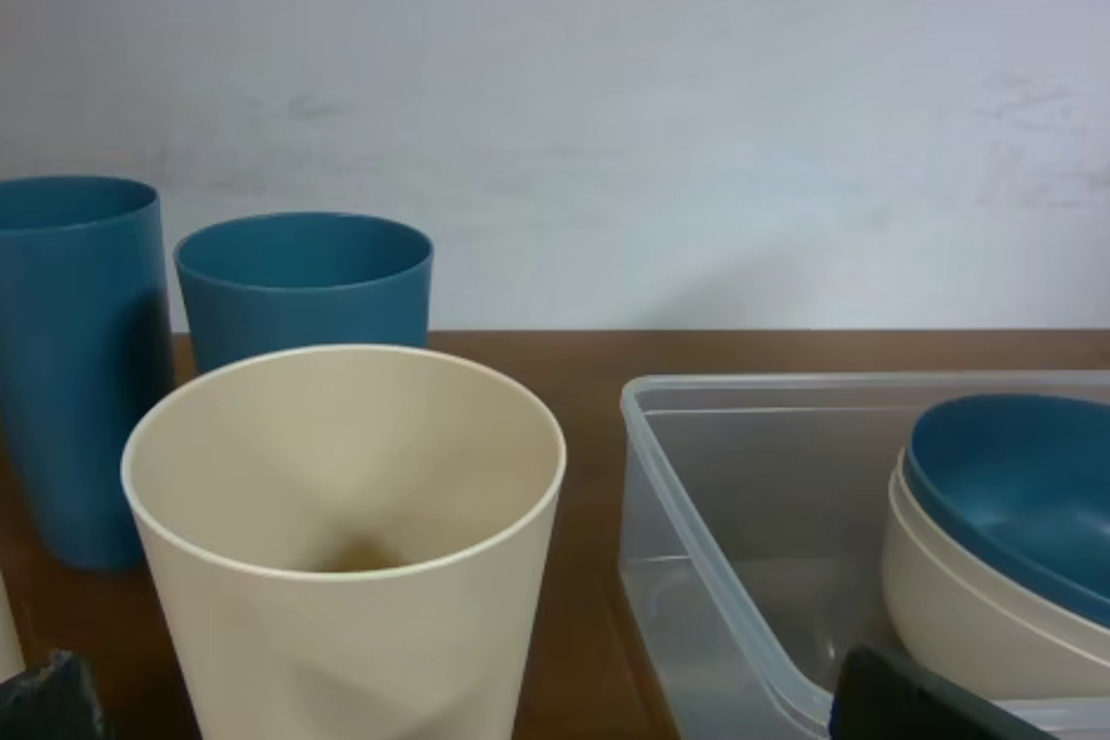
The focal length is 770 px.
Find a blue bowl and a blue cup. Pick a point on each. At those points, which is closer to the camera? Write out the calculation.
Blue bowl: at (1073, 486), depth ~ 36.0 cm
Blue cup: at (45, 253), depth ~ 28.0 cm
Comparison: 28.0 < 36.0
Closer: blue cup
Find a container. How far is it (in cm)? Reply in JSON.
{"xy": [764, 451], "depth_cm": 35.8}
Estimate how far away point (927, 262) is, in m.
0.673
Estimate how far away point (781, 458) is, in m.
0.361
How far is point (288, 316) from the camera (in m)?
0.244
